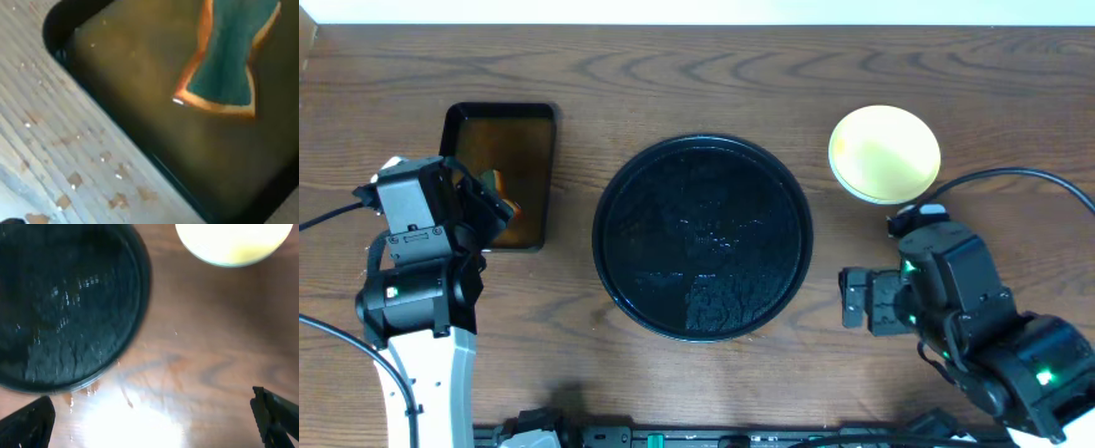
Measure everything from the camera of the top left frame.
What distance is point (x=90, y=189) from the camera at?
327 millimetres
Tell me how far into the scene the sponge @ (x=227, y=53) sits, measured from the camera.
314 millimetres
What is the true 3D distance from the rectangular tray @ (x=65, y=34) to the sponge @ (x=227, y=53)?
112 millimetres
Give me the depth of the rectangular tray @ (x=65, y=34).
335 millimetres
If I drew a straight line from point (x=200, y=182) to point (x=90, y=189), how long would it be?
73 millimetres
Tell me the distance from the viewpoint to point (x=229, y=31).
317 millimetres
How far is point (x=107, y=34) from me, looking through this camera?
344 millimetres
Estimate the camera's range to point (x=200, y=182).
327 millimetres
